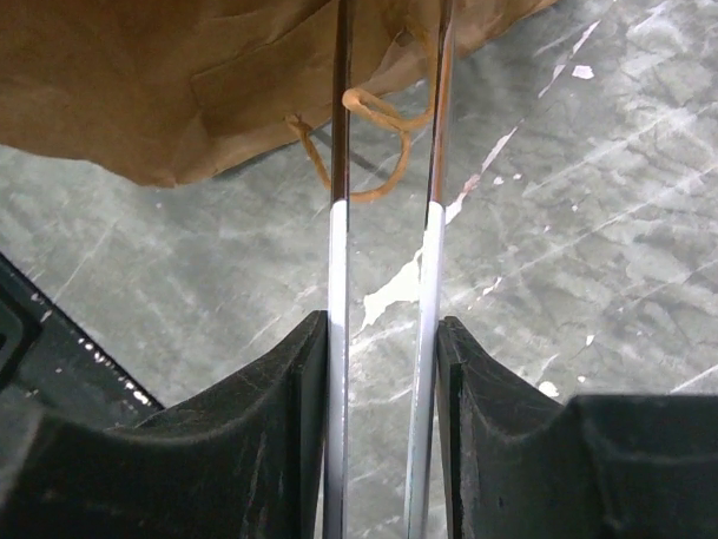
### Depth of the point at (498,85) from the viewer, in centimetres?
Its depth is about 22.7 cm.

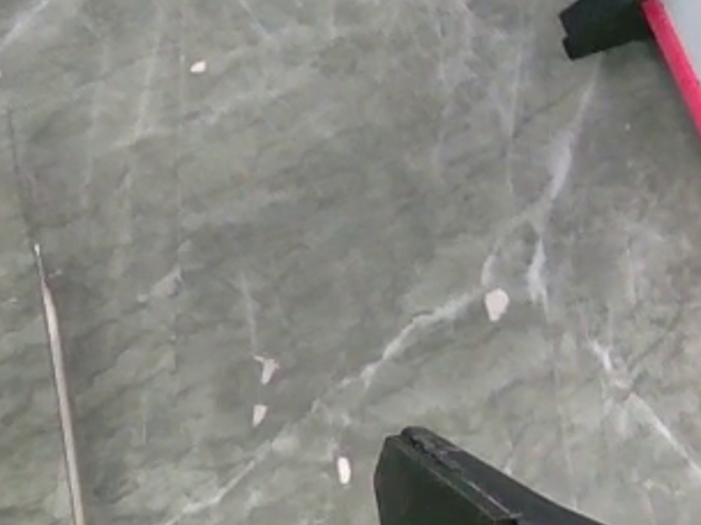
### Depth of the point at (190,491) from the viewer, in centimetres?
Its depth is about 30.8 cm.

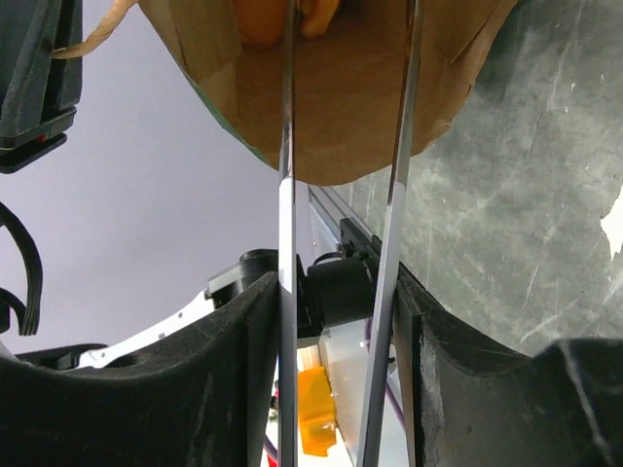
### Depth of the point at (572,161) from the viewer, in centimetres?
Its depth is about 15.8 cm.

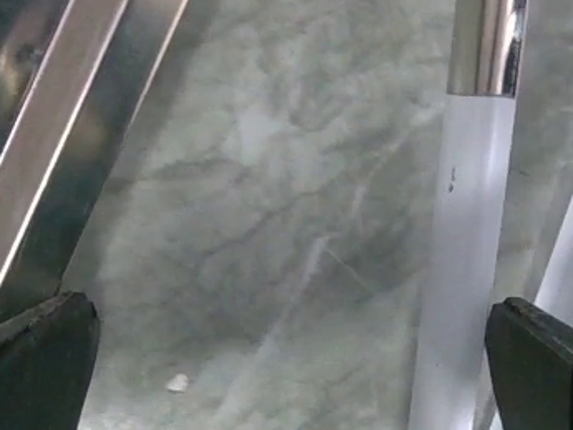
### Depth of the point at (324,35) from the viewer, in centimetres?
Its depth is about 15.8 cm.

